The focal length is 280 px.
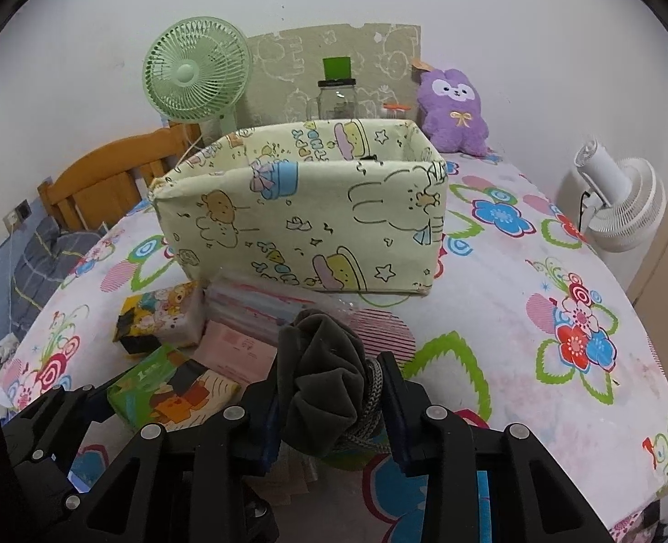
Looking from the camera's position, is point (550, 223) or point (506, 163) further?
point (506, 163)

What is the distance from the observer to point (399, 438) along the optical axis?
6.9cm

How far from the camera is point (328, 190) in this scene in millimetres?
150

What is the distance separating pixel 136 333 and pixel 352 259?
161mm

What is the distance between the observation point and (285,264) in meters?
0.190

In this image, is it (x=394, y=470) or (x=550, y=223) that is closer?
(x=394, y=470)

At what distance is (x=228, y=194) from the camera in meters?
0.154

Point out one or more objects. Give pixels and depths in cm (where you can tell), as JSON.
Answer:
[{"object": "dark grey drawstring pouch", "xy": [323, 378], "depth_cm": 8.5}, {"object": "pale yellow fabric bin", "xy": [305, 214], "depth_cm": 16.3}, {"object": "purple plush", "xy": [455, 109], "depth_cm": 44.0}, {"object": "white fan", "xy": [619, 204]}, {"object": "glass jar", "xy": [336, 100]}, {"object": "green desk fan", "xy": [195, 77], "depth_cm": 35.0}]

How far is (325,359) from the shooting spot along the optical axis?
94 mm

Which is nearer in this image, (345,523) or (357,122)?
(345,523)

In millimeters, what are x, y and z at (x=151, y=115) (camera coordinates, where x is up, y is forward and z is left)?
(453, 581, 514)

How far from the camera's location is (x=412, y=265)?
17.8 cm

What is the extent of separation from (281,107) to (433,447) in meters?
0.708

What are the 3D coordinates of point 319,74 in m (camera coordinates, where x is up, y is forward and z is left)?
(0.456, 0.532, 0.033)

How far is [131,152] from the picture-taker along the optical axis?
62.7 centimetres

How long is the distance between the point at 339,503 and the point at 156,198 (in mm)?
208

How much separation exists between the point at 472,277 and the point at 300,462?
0.184 meters

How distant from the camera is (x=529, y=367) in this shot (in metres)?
0.141
